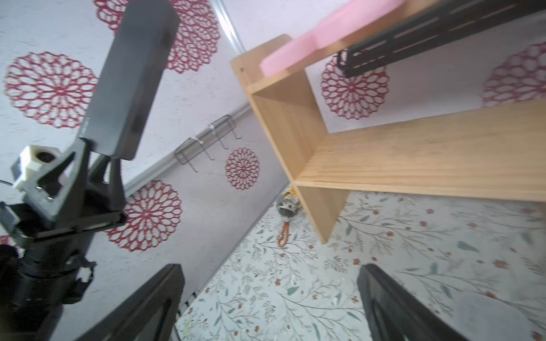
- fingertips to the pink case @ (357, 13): 20.5 cm
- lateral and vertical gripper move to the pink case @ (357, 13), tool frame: 7.4 cm to the right, 12.6 cm up
